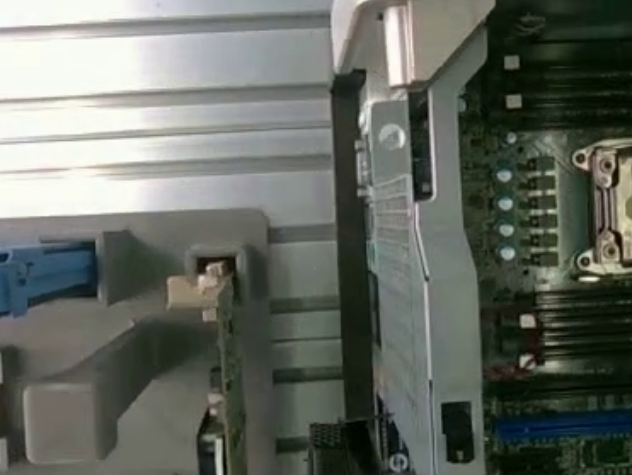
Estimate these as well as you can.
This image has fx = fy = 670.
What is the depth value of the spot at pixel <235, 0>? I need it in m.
About 0.374 metres from the camera.
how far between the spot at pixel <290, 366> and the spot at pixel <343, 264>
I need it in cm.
Looks like 6.8 centimetres.
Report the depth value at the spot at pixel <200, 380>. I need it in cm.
37.2 centimetres or so.
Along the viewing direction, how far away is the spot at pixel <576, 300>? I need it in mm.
Its depth is about 363 millimetres.
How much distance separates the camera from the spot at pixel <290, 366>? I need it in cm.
Depth: 38.0 centimetres.
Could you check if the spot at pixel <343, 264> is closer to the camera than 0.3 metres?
No.
